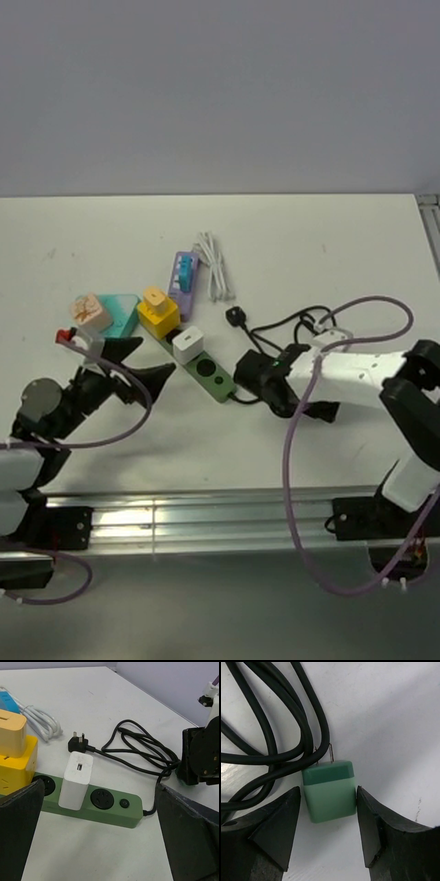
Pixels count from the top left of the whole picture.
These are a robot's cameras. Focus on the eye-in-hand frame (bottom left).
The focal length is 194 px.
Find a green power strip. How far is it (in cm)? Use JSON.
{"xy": [112, 804], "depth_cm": 28.8}
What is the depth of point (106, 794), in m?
0.298
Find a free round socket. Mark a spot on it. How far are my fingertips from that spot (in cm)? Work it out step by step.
Where the fingertips would meet: pixel (99, 786), depth ≈ 14.9 cm
Free round socket: pixel (101, 799), depth ≈ 28.7 cm
Ahead = object depth − fingertip depth = 28.7 − 14.9 = 13.8 cm
Right of the fingertips ≈ -0.1 cm
Down from the fingertips ≈ 3.6 cm
Straight-line distance = √(ahead² + right² + down²) = √(13.8² + (-0.1)² + 3.6²) = 14.3 cm
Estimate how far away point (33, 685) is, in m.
0.523
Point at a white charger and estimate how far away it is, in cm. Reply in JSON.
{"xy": [75, 780], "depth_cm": 22.4}
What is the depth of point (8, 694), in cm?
30.3
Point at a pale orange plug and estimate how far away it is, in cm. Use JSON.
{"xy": [1, 733], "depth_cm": 19.3}
